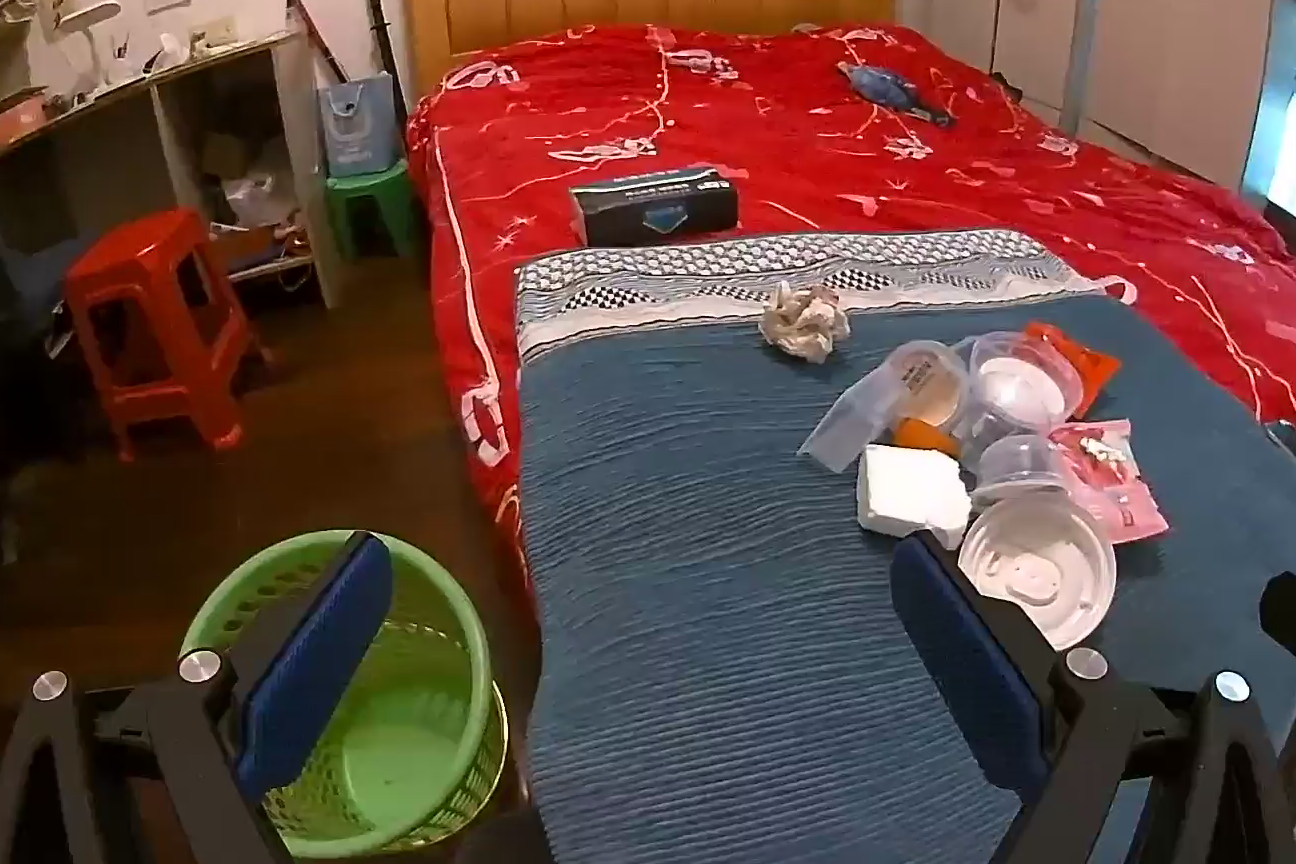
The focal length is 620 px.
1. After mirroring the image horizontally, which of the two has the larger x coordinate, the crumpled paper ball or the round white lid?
the crumpled paper ball
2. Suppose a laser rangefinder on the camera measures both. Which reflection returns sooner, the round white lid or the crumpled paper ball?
the round white lid
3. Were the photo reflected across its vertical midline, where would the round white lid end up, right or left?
left
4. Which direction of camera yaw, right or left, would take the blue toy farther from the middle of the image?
left
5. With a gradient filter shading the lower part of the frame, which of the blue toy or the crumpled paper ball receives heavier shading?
the crumpled paper ball
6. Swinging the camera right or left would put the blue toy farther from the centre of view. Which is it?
left
